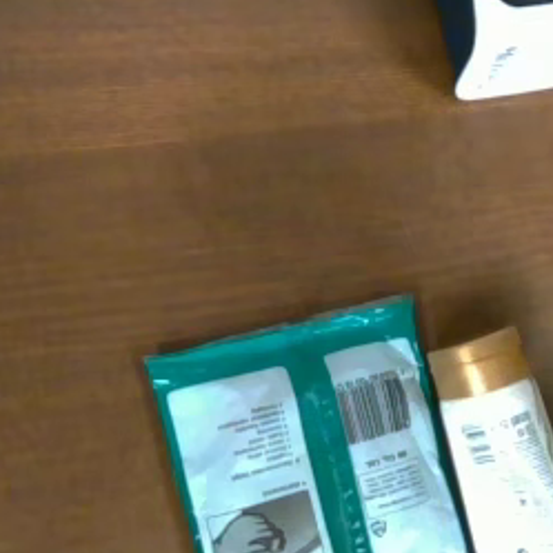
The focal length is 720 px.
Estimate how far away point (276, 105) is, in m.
0.40
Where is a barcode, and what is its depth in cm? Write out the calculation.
Location: (371, 398)
Edges: (343, 414), (408, 398)
Apparent size = sqrt((408 - 343)^2 + (414 - 398)^2) = 67 px
Physical size ≈ 3.5 cm
Depth = focal length * physical size / apparent size = 720 * 3.5 / 67 = 37.6 cm
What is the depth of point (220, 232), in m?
0.38
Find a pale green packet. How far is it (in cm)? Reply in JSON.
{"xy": [294, 403], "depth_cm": 36.4}
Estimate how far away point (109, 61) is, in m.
0.39
